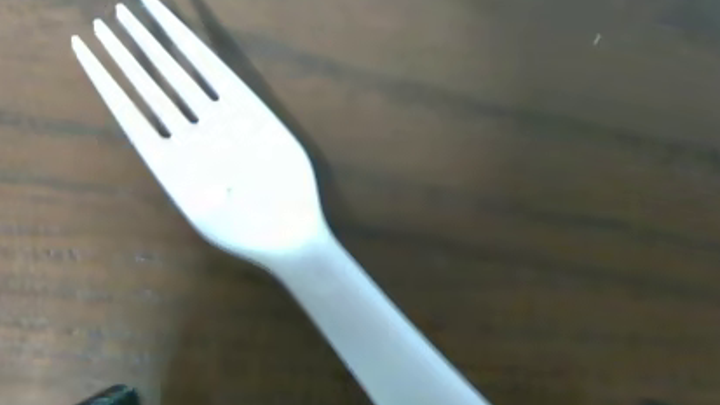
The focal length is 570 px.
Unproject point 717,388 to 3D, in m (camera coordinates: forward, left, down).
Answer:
(0.107, -0.071, 0.037)

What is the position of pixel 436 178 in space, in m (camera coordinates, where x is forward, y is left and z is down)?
(0.116, -0.016, -0.005)

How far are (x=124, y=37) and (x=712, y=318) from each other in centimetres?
13.4

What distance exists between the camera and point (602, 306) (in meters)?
0.111

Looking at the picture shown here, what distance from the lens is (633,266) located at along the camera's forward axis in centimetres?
11.2

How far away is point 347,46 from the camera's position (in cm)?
12.2

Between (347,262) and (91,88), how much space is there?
64 millimetres

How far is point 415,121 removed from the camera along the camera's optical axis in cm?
11.9

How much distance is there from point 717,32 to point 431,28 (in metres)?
0.064

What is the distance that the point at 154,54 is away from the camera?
0.121 meters

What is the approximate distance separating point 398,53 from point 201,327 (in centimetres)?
6.9

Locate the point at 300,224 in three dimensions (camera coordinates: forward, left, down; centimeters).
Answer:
(11.2, 1.2, 0.4)

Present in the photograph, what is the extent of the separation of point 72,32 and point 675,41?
13.0cm

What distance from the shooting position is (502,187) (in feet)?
0.380

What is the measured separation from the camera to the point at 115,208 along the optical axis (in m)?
0.114

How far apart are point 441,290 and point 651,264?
43mm

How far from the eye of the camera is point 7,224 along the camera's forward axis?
113 millimetres

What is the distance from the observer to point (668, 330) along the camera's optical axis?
11.0cm
